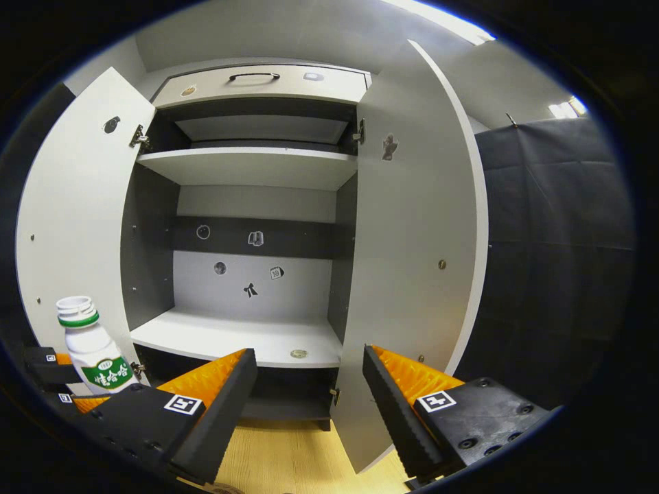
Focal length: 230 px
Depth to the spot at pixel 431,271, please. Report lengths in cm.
approx. 17.8 centimetres
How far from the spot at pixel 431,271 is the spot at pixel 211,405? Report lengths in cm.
approx. 19.2 centimetres
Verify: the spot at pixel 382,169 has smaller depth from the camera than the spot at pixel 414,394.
no
